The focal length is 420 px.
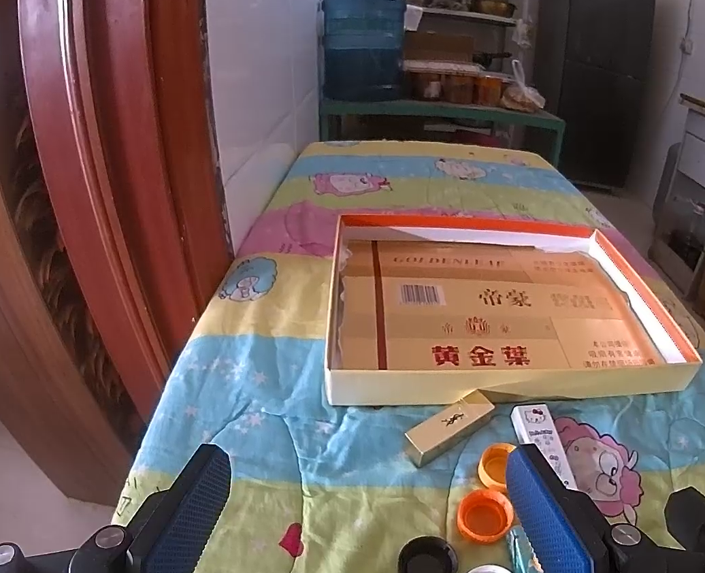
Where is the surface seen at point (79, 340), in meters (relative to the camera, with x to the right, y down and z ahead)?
(-0.328, 0.055, 0.426)

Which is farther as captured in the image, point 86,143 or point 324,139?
point 324,139

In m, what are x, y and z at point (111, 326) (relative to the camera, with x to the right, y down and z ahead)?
(-0.255, 0.036, 0.390)

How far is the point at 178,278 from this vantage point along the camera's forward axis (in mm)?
360

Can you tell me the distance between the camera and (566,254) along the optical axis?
442 mm

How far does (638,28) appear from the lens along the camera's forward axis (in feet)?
5.397

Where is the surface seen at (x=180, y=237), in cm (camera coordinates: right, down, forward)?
(-14.8, -4.5, 34.1)

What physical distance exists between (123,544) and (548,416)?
0.254 metres

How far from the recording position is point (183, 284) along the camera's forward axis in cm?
36.3

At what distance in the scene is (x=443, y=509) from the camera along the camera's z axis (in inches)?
8.12

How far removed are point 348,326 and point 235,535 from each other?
7.11 inches

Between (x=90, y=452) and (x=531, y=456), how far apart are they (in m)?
0.688

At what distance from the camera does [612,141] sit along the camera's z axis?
81.62 inches

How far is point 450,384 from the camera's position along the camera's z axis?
256 mm

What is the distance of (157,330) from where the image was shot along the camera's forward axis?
387 mm

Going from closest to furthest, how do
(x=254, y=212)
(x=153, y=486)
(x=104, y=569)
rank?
(x=104, y=569), (x=153, y=486), (x=254, y=212)

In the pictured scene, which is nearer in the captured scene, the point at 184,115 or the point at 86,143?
the point at 86,143

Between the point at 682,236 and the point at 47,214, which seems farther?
the point at 682,236

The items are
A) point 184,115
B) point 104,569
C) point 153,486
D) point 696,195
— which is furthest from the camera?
point 696,195

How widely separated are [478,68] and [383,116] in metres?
0.830

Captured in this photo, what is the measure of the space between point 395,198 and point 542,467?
504 millimetres

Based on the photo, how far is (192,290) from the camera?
370 millimetres

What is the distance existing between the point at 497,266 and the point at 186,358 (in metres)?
0.305
